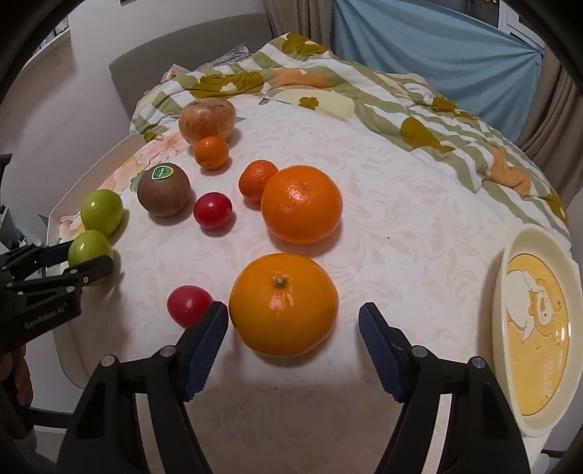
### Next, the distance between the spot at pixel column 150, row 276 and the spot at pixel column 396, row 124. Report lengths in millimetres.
667 mm

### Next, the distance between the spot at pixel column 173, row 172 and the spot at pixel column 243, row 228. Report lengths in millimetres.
86 mm

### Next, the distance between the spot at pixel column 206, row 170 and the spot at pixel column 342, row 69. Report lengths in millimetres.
766 mm

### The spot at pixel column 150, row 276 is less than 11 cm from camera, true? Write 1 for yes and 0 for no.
0

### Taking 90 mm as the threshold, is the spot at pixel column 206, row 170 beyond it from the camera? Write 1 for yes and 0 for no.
1

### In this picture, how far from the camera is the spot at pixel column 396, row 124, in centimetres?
51.6 cm

